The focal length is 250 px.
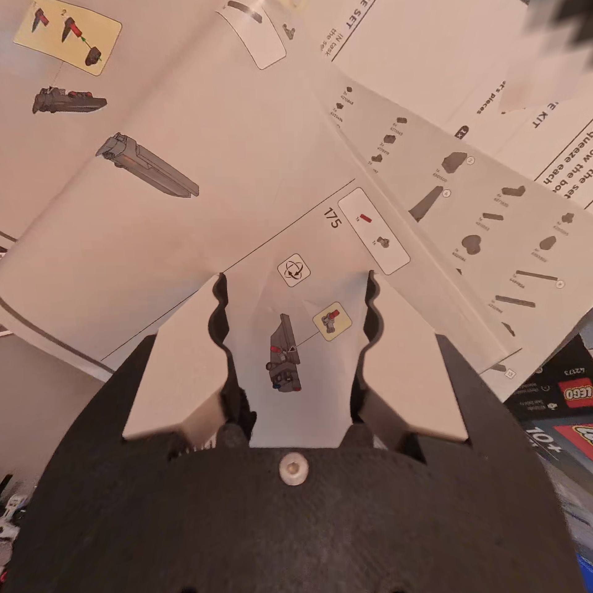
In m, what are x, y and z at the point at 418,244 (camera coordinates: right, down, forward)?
(0.071, -0.030, 0.145)

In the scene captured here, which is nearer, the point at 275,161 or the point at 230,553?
the point at 230,553

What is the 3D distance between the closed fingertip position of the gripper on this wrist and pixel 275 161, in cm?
6.2

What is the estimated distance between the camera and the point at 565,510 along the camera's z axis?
247 mm

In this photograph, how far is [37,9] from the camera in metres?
0.16

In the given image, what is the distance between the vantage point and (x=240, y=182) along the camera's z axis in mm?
134

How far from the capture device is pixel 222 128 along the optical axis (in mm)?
131

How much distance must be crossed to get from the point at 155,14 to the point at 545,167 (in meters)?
0.23

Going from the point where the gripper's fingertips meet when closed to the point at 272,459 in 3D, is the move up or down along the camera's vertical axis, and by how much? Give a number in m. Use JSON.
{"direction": "down", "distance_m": 0.048}

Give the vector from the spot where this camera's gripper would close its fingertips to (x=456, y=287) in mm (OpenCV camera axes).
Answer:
(92, 10, -9)

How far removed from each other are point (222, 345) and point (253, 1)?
0.18 m

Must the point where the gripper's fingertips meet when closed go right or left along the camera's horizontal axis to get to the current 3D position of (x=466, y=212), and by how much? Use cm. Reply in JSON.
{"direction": "right", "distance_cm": 9.6}

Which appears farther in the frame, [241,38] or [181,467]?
[241,38]

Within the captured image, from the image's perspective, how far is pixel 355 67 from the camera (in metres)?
0.14

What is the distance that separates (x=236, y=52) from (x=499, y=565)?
0.20 m

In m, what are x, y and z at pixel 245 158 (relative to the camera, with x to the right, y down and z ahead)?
(-0.027, -0.074, 0.134)

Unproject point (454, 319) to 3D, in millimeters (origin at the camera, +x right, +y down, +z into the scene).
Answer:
(92, 13, 144)

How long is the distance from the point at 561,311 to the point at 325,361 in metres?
0.13

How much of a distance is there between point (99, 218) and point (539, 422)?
1.134ft

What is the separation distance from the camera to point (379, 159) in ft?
0.48

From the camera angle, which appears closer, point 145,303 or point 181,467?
point 181,467

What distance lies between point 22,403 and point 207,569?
365 mm

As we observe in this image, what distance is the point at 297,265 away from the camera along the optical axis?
0.14 metres

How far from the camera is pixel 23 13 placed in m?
0.16

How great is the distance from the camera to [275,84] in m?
0.13
